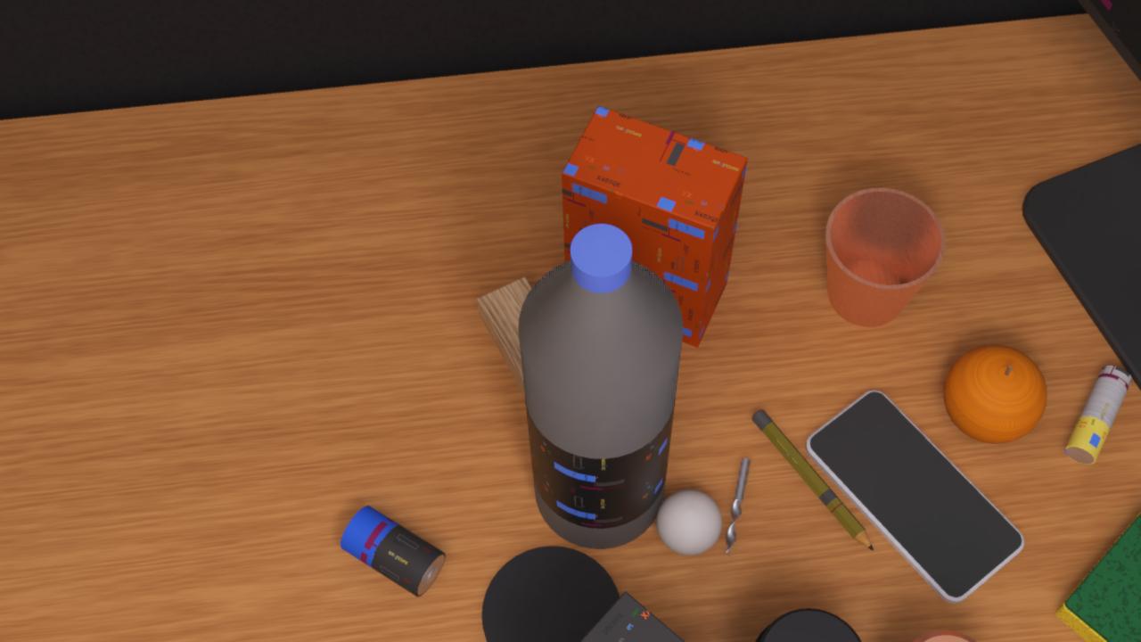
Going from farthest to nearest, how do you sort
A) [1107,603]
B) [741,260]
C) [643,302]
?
[741,260] → [1107,603] → [643,302]

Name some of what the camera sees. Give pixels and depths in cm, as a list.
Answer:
- bottle (600, 390): 72.9 cm

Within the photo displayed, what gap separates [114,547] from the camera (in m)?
0.944

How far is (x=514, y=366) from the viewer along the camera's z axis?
97.5 centimetres

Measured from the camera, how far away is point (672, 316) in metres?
0.743

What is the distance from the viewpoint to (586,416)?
0.752m

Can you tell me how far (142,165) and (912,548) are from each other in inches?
25.09

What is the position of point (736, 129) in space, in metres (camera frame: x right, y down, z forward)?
(0.129, -0.148, 1.097)

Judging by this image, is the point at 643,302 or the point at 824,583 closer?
the point at 643,302

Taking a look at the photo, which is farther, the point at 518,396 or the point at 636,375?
the point at 518,396

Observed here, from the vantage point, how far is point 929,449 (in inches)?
37.76

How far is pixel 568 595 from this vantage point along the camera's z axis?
919 mm

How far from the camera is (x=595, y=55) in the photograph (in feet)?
3.779

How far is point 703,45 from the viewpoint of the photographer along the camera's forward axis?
115.6 cm

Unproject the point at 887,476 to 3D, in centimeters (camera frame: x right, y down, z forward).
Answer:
(21.3, 10.5, 95.0)

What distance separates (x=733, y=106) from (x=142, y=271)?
0.467 meters

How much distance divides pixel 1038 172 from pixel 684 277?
32.5 cm

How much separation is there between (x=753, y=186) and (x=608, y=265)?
416 mm
